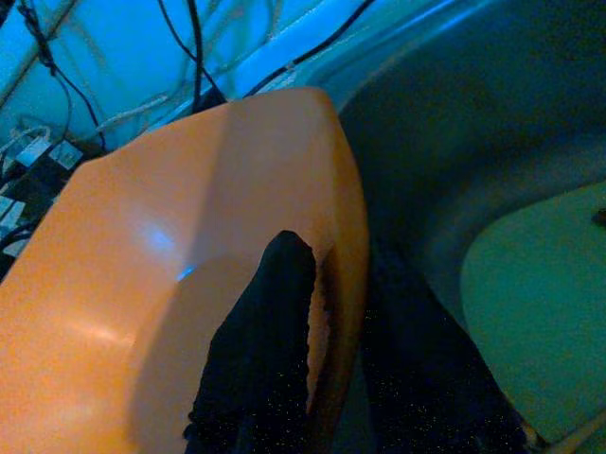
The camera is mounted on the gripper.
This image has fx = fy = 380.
the point at 233,121 depth (cm) = 16.6
the point at 325,437 camera depth (cm) = 7.1
the point at 81,325 z distance from camera (cm) = 19.3
the point at 363,235/the point at 163,265 farther from lens = point at 163,265
distance from camera to the point at 260,331 (cm) = 6.5
dist the point at 233,121 to the point at 163,265 (cm) = 8.7
